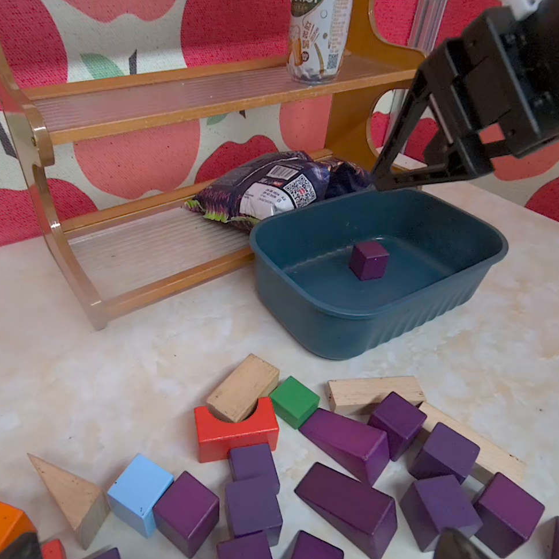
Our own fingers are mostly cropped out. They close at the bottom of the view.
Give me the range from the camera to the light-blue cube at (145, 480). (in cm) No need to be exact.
24cm or so.
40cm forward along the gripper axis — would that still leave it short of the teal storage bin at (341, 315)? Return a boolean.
False
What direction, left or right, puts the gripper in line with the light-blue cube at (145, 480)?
Should be left.
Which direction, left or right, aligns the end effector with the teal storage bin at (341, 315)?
Pretty sure it's right.
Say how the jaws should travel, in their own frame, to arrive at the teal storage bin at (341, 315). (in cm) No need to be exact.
It's 8cm right, 4cm down and 21cm forward.
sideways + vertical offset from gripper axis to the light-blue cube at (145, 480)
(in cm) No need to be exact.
It's 5cm left and 10cm down.
